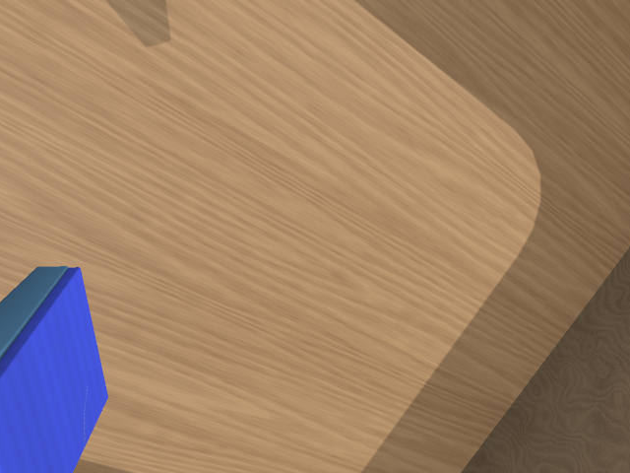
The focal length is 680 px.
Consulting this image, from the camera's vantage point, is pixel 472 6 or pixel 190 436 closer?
pixel 472 6

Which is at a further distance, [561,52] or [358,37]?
[561,52]

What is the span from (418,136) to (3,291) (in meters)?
0.130

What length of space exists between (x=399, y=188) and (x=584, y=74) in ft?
0.246

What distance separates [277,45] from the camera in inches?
7.46

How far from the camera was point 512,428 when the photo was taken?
0.902ft

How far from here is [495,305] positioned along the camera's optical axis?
0.256 m

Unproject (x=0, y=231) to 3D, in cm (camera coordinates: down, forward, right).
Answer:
(-0.1, 18.4, -8.3)

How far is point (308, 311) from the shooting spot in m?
0.228

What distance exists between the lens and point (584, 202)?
0.250 meters

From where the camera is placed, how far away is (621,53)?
0.230m

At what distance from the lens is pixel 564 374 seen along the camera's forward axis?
0.874 ft

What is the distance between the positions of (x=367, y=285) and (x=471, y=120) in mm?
64

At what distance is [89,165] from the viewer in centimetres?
18.5

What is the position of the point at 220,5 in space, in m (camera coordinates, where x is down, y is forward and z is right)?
(-0.061, 0.181, -0.025)

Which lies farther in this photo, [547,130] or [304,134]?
[547,130]

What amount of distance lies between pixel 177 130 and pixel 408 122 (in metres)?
0.071
